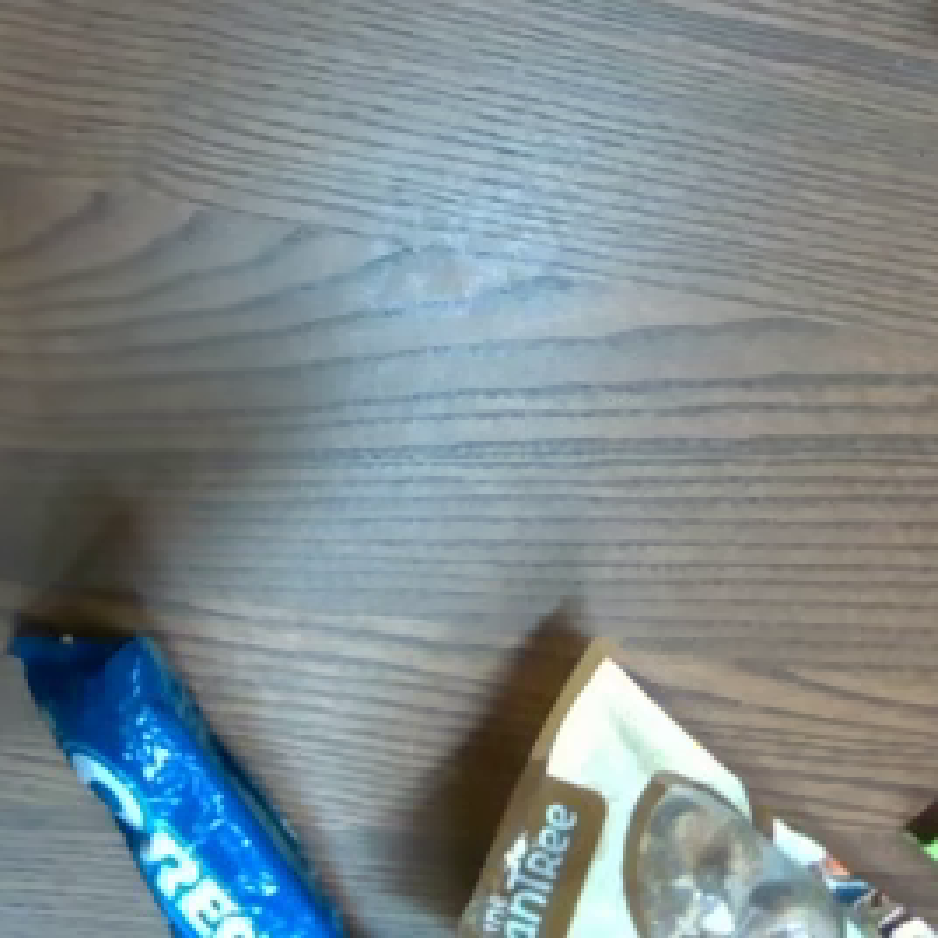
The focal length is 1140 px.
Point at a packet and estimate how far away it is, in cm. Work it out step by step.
Position in the image: (253, 922)
Edge pixels: (146, 879), (267, 808)
Span in pixels = √((267 − 146)² + (879 − 808)²) = 140 px
Actual span ≈ 4.0 cm
Depth = focal length × actual span ÷ span in pixels = 1140 × 4.0 ÷ 140 = 32.6 cm
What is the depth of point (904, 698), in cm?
41.0
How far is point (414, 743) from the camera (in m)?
0.38
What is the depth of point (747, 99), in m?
0.37
